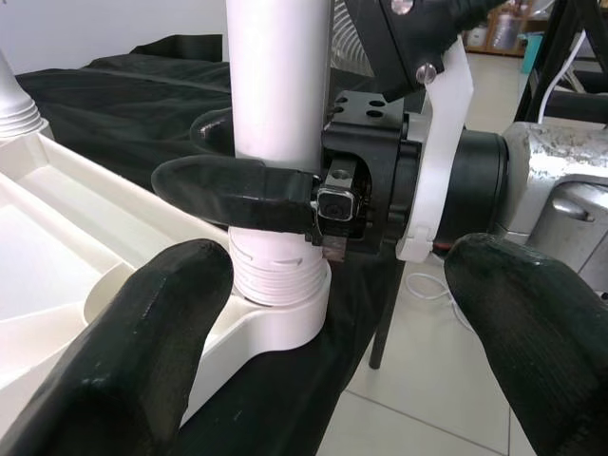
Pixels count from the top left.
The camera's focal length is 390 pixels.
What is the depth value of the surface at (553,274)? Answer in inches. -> ~2.8 inches
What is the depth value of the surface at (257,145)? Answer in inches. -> ~5.9 inches
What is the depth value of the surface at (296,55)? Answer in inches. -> ~5.3 inches
